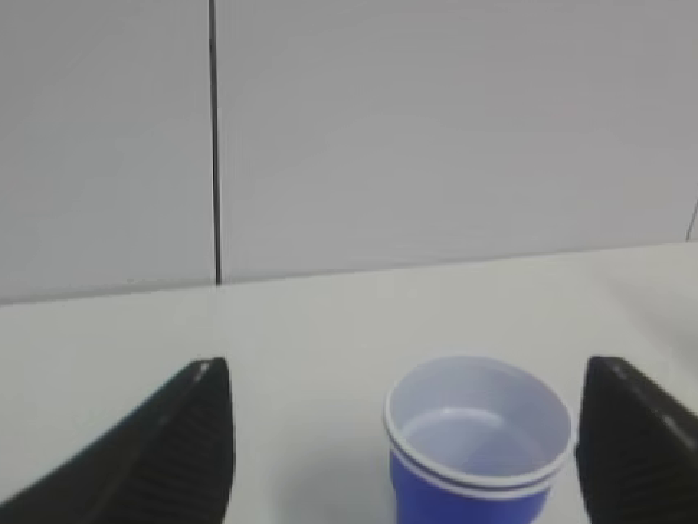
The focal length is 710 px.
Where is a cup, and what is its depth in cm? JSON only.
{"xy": [474, 488], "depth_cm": 23.9}
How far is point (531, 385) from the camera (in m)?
0.29
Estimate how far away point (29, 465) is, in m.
0.34
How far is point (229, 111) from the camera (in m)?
0.44
